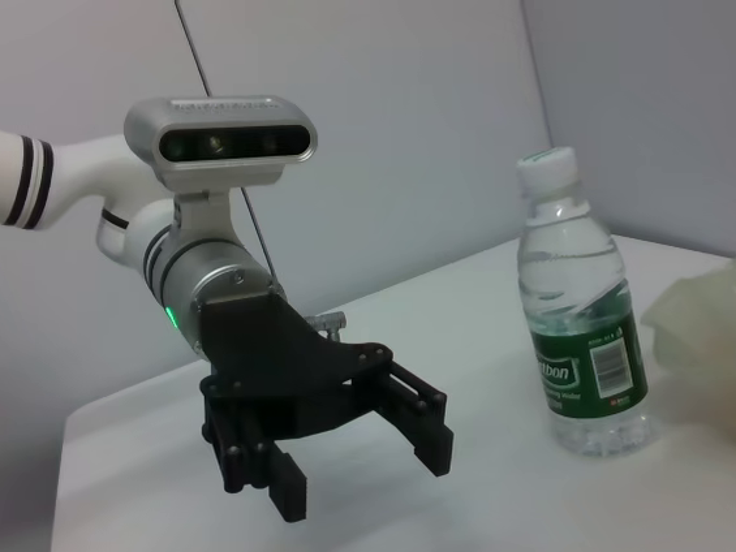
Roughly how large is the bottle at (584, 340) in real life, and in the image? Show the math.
Real size ≈ 18.2 cm
Edge pixels: (544, 153), (610, 455)
Apparent size = √((610 − 544)² + (455 − 153)²) = 309 px
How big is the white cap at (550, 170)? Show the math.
Real size ≈ 3.1 cm
Edge pixels: (520, 180), (576, 163)
Apparent size = √((576 − 520)² + (180 − 163)²) = 59 px
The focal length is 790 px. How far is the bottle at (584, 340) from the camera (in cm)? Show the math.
Distance from the camera = focal length × real size ÷ apparent size = 790 × 18.2 ÷ 309 = 46.5 cm
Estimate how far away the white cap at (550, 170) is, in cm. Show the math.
Distance from the camera = focal length × real size ÷ apparent size = 790 × 3.1 ÷ 59 = 41.5 cm
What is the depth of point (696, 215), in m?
0.732
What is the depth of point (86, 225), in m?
0.811
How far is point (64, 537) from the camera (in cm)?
56.9
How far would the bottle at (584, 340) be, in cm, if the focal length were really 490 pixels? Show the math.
Distance from the camera = focal length × real size ÷ apparent size = 490 × 18.2 ÷ 309 = 28.9 cm
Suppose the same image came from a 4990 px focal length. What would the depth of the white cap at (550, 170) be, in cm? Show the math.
Distance from the camera = focal length × real size ÷ apparent size = 4990 × 3.1 ÷ 59 = 262.2 cm
